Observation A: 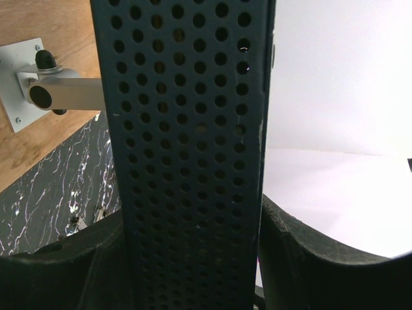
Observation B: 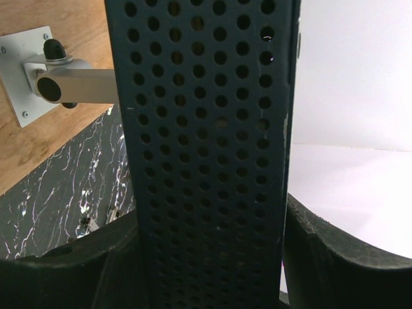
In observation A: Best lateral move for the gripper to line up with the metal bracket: left.
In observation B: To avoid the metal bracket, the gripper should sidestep right.
